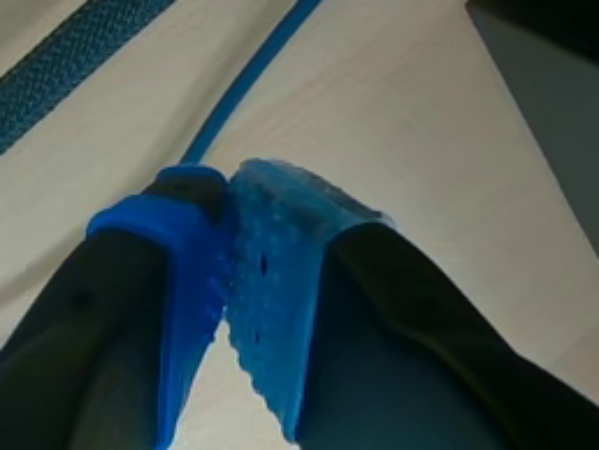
A string stretched from the point at column 495, row 256 to the point at column 133, row 10 would measure 0.155 meters.
The depth gap between the point at column 284, row 300 and the farther point at column 486, row 177 is 0.189 meters.
Measured in 3D, the distance from the point at column 200, row 390 to the point at column 54, row 360 is 0.234 meters.
